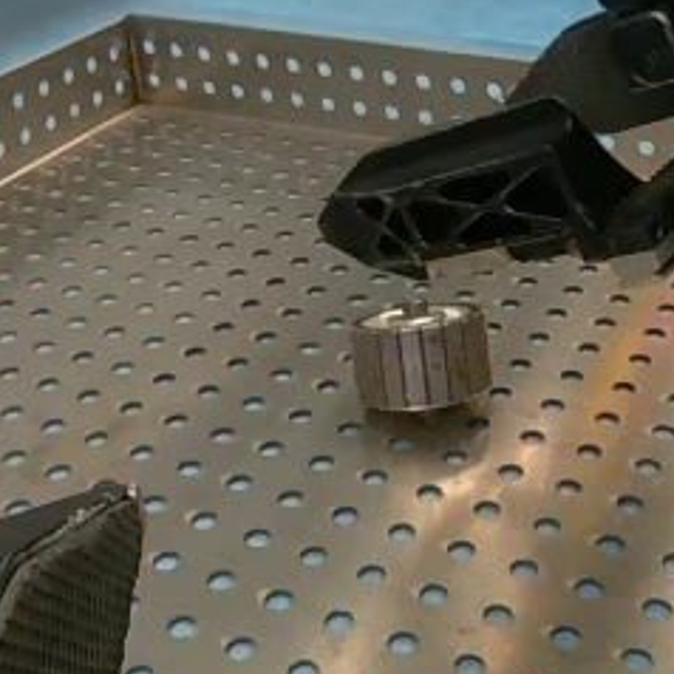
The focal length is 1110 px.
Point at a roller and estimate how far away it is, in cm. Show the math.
Location: (417, 358)
Opposite edges: (355, 366), (488, 352)
Size in pixels = sqrt((488 - 355)^2 + (366 - 352)^2) = 134 px
Actual size ≈ 3.3 cm
Depth = focal length * actual size / size in pixels = 1110 * 3.3 / 134 = 27.3 cm
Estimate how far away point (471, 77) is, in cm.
40.7
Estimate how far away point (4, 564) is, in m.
0.081
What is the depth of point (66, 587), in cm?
8.5
